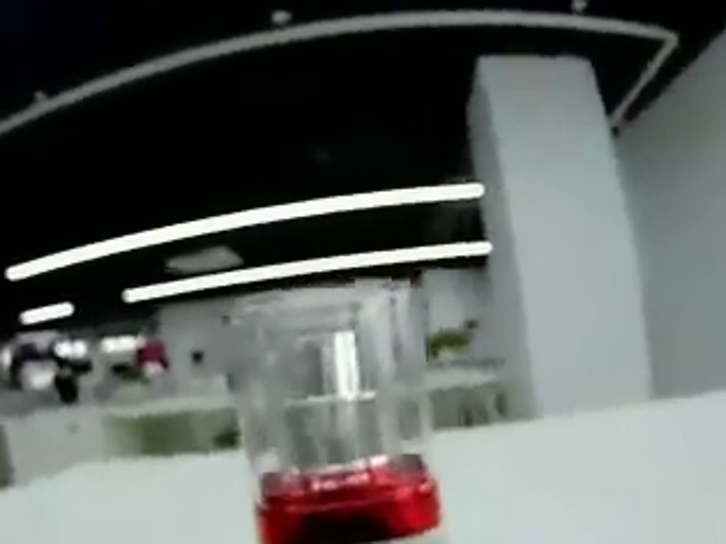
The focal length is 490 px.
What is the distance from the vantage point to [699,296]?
8.291 ft

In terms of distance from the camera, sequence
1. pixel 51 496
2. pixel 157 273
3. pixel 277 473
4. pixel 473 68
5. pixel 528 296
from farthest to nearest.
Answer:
pixel 157 273 → pixel 473 68 → pixel 528 296 → pixel 51 496 → pixel 277 473

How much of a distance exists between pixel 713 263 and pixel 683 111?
0.991m

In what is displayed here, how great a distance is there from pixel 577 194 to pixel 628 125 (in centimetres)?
133.1

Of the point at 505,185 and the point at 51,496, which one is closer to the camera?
the point at 51,496

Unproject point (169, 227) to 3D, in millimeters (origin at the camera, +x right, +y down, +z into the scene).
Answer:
(-1718, -448, 4147)

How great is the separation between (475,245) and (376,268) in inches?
37.30

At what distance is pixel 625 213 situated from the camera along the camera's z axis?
8.005 feet

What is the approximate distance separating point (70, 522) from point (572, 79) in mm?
3121

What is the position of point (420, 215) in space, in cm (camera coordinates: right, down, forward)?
(53.7, -54.2, 461.8)

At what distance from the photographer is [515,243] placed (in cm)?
246.6

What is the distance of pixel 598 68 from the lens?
109.27 inches

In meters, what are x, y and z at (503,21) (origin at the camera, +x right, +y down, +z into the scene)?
(0.728, -1.398, 2.361)

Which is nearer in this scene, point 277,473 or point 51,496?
point 277,473

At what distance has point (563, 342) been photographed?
231.6cm

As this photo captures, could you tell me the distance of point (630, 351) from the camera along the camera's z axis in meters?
2.267

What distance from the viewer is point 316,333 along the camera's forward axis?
3.66 inches

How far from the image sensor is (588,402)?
2.230m

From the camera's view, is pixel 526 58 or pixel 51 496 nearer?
pixel 51 496

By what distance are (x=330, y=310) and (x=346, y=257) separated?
4.483 meters

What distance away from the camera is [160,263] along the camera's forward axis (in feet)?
14.708

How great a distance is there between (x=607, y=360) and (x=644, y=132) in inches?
72.25

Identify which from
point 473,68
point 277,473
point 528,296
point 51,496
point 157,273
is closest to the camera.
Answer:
point 277,473
